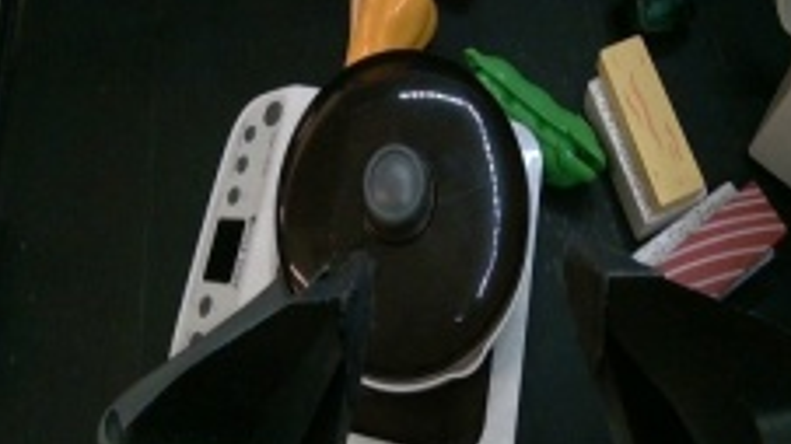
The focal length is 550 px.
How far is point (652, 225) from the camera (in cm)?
28.0
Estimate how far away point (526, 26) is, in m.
0.34
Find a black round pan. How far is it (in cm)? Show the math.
Pixel: (411, 190)
Edge pixels: (278, 222), (526, 222)
Size in the image = 526 − 278 = 248 px
True size ≈ 10.6 cm
Depth = focal length × true size / size in the image = 550 × 10.6 / 248 = 23.5 cm
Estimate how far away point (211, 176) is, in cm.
32.9
